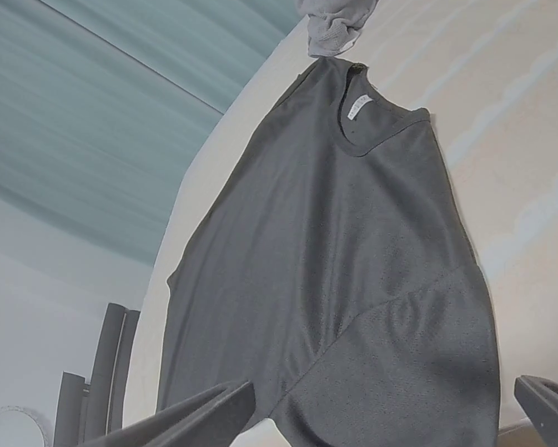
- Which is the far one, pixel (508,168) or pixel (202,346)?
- Pixel (202,346) lies farther out.
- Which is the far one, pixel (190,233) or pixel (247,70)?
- Pixel (247,70) lies farther out.
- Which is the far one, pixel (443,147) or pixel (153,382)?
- Pixel (153,382) lies farther out.
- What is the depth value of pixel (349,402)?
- Its depth is about 152 mm.
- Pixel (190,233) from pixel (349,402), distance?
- ~660 mm
